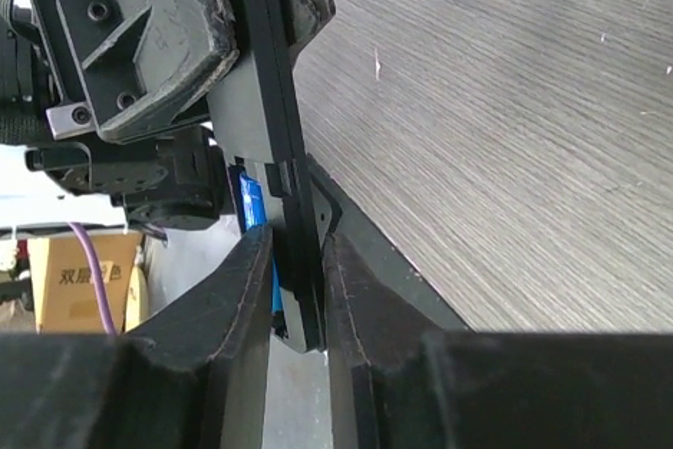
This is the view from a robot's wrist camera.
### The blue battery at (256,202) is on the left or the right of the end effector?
It's left for the blue battery at (256,202).

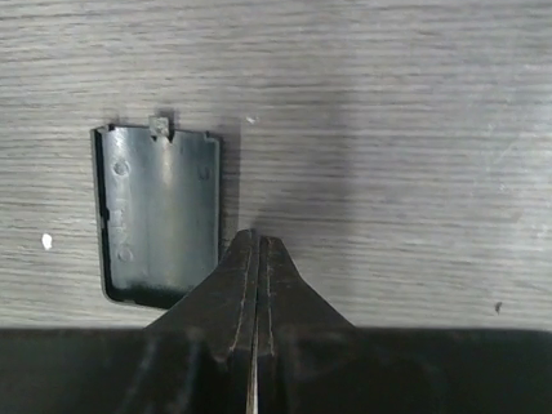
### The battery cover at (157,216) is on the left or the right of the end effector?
It's left for the battery cover at (157,216).

